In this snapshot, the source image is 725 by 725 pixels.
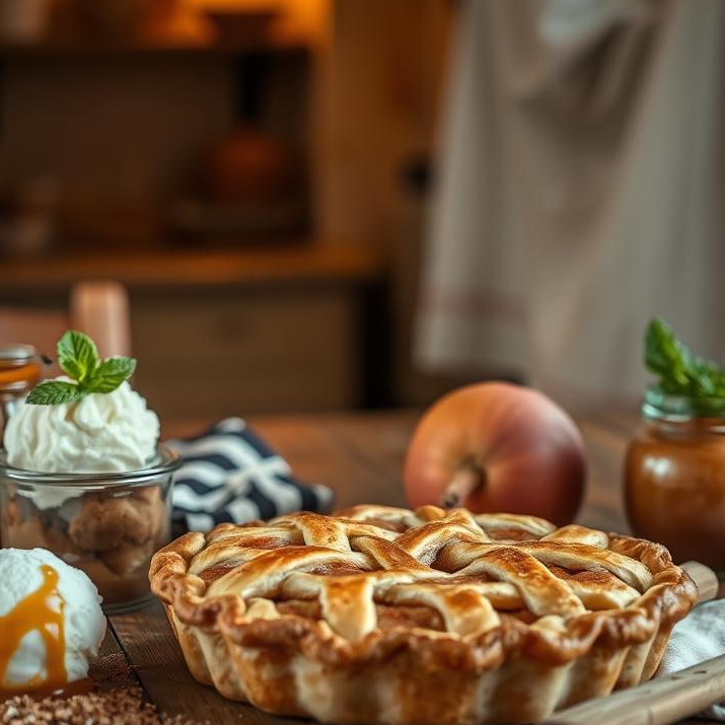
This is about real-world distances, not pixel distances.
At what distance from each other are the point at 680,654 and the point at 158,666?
285 millimetres

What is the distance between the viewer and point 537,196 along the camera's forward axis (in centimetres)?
242

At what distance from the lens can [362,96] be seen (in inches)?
151

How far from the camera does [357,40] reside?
12.5ft

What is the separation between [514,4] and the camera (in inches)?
93.6

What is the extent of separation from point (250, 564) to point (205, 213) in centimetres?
317

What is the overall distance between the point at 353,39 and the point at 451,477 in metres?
2.91

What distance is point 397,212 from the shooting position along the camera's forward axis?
3638 mm

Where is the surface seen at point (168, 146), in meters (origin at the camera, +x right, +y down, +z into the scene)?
(-0.55, -0.61, 4.12)

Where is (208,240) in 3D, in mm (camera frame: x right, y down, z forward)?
(-414, -327, 3888)

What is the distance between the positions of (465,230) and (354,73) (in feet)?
4.36

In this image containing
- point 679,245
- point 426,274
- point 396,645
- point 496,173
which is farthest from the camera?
point 426,274

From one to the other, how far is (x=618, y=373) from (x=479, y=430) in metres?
1.22

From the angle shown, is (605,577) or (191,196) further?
(191,196)

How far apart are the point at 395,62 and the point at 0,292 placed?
123cm

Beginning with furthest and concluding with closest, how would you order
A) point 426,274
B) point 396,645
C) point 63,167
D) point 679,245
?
point 63,167, point 426,274, point 679,245, point 396,645

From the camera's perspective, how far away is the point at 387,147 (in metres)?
3.87

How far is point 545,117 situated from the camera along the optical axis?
240 cm

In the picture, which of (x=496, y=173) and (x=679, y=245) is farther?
(x=496, y=173)

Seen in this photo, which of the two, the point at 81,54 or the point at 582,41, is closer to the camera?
the point at 582,41

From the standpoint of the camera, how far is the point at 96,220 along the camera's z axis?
13.4ft

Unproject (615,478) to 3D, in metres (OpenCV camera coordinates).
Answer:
(0.22, 0.10, 1.28)

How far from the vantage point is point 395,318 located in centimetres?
366
